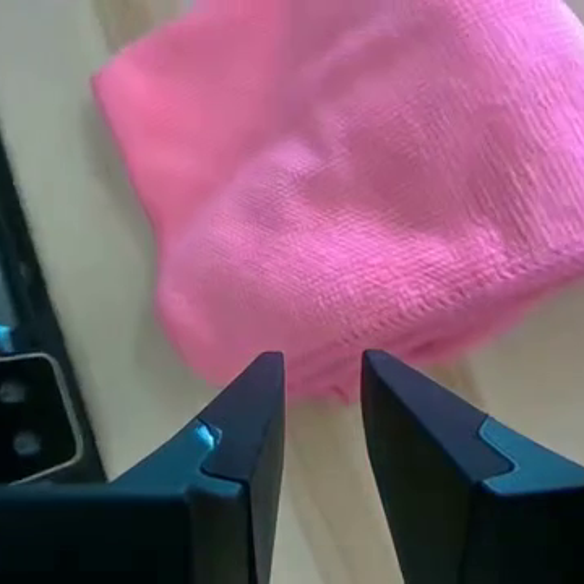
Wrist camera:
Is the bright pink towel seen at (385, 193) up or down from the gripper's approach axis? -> It's up.
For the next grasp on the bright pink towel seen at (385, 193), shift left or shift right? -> Easy: right.
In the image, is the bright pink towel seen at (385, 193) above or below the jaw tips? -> The bright pink towel seen at (385, 193) appears above the jaw tips in the image.
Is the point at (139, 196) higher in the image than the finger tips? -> Yes.
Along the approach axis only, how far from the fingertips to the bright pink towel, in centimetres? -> That'd be 4.6 centimeters.
